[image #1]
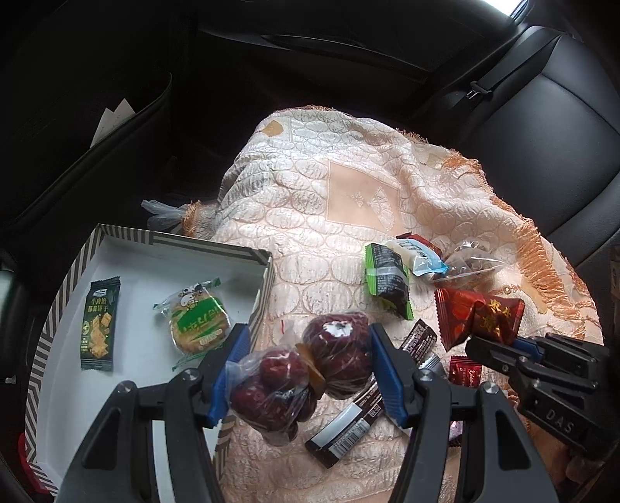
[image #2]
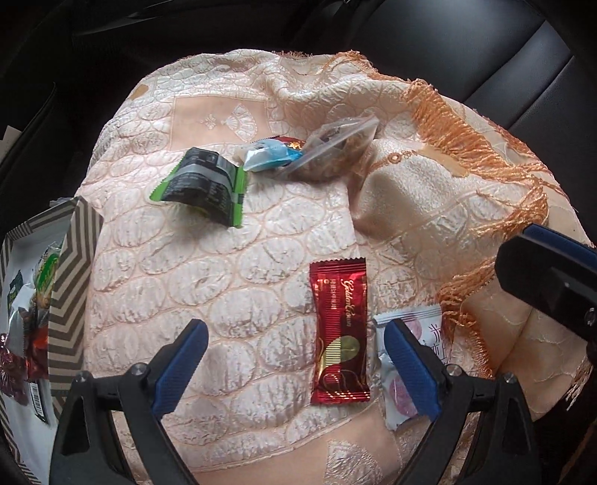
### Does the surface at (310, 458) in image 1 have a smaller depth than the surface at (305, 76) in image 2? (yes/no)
Yes.

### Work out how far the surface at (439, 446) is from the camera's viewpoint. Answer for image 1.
1.6 inches.

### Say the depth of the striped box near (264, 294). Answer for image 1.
6.8 inches.

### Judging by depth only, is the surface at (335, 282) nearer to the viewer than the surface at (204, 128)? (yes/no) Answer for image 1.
Yes.

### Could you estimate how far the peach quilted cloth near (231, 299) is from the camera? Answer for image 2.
5.1 inches.

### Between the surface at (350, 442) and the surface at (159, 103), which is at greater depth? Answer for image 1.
The surface at (159, 103).

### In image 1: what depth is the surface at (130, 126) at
9.5 inches.

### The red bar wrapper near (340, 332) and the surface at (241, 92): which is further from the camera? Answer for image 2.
The surface at (241, 92).

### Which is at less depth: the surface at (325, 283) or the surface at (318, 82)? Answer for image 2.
The surface at (325, 283).

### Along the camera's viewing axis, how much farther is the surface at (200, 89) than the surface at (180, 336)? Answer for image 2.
6.2 inches.

